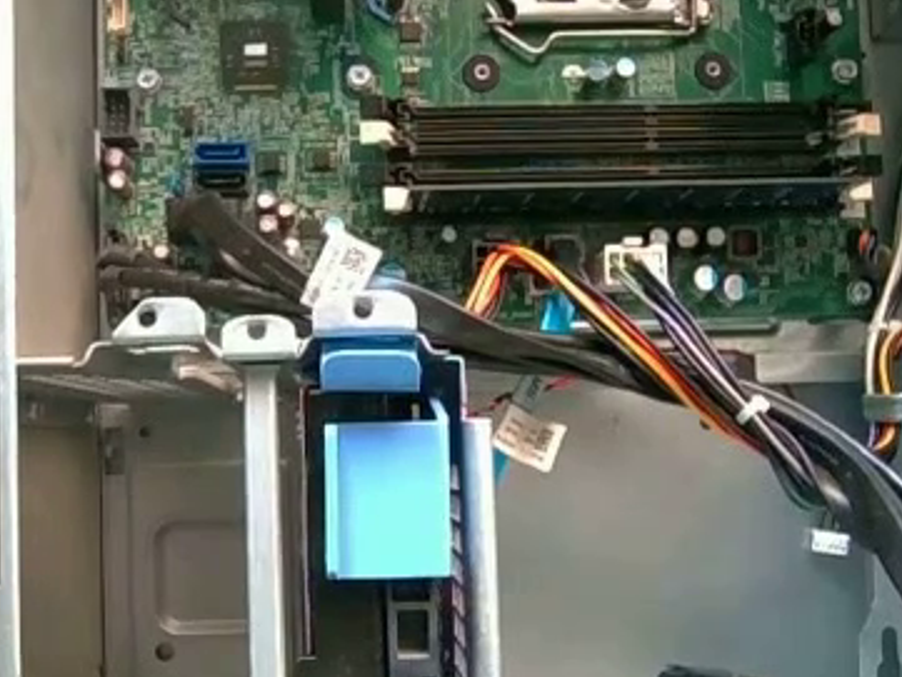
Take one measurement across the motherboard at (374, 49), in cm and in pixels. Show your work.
True size ≈ 24.3 cm
Opposite edges: (103, 49), (860, 49)
Apparent size = 860 - 103 = 757 px
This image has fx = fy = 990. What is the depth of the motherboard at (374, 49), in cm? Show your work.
Distance from the camera = focal length · true size / apparent size = 990 · 24.3 / 757 = 31.8 cm
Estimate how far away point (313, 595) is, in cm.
16.7
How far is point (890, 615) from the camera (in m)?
0.265
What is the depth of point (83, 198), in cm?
28.8
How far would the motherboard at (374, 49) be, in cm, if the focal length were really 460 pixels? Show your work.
Distance from the camera = focal length · true size / apparent size = 460 · 24.3 / 757 = 14.8 cm
